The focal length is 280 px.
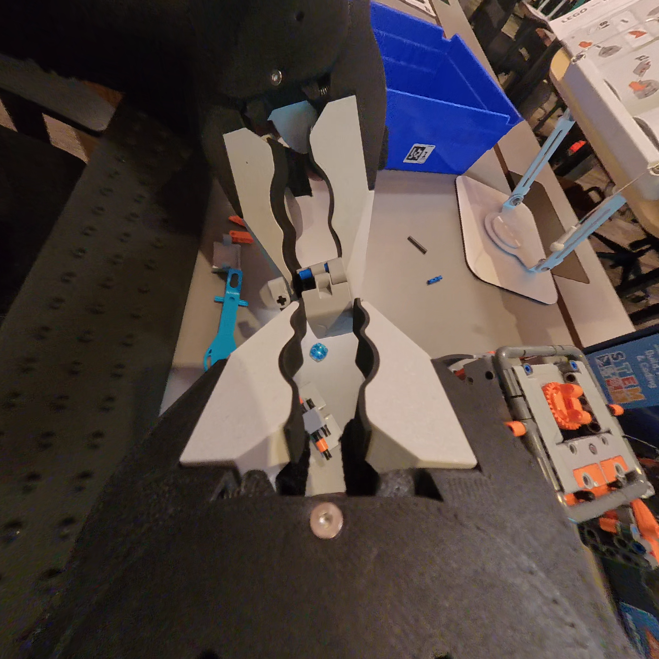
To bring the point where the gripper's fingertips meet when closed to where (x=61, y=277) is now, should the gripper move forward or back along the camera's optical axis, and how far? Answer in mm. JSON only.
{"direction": "forward", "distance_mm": 42}

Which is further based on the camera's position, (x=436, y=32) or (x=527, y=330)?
(x=436, y=32)

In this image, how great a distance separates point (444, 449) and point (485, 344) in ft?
1.036

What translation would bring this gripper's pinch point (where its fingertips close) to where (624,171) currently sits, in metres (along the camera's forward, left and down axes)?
(0.117, -0.287, -0.139)

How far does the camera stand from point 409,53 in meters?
0.456

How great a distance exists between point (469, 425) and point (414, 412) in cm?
1.4

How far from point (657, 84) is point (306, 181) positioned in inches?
14.94

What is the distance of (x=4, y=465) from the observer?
14.9 centimetres

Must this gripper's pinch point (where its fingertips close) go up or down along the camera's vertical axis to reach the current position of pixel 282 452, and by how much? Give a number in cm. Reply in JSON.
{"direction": "down", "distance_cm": 4.6}

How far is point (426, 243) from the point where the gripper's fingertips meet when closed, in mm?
281

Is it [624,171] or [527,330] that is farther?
[527,330]

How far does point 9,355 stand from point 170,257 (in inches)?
4.56

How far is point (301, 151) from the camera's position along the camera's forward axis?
165 mm

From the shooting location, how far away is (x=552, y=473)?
0.147 meters

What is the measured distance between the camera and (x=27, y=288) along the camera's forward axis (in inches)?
7.30

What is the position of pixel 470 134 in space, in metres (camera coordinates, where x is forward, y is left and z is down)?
(0.396, -0.201, -0.279)

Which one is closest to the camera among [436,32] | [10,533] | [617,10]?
[10,533]

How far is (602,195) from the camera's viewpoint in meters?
2.052

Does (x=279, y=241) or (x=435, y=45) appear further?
(x=435, y=45)

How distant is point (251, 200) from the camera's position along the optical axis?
15.0cm

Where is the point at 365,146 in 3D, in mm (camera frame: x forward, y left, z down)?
(132, -17, -87)

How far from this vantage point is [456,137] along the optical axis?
39.3cm

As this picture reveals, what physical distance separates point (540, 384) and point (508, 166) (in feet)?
1.891

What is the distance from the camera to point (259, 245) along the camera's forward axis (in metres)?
0.161

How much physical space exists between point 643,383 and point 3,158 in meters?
0.575

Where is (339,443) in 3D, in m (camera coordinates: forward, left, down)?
(0.232, -0.008, 0.096)

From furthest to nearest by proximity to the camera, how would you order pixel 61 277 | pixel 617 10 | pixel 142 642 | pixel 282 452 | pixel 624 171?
1. pixel 617 10
2. pixel 624 171
3. pixel 61 277
4. pixel 282 452
5. pixel 142 642
